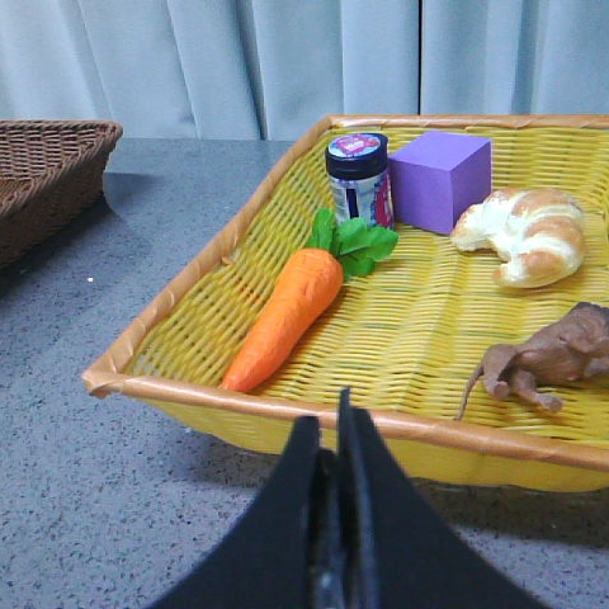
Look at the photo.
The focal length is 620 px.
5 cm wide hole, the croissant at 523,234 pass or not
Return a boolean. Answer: False
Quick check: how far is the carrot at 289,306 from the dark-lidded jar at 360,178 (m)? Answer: The estimated distance from the dark-lidded jar at 360,178 to the carrot at 289,306 is 0.132 m.
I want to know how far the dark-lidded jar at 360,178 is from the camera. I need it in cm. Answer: Seen from the camera, the dark-lidded jar at 360,178 lies at a depth of 46.9 cm.
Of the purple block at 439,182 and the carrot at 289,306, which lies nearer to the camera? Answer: Measured from the camera, the closer of the purple block at 439,182 and the carrot at 289,306 is the carrot.
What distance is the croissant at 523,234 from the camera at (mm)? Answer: From where the picture was taken, the croissant at 523,234 is about 438 mm away.
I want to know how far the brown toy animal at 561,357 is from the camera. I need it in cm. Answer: The z-distance from the camera to the brown toy animal at 561,357 is 33.7 cm.
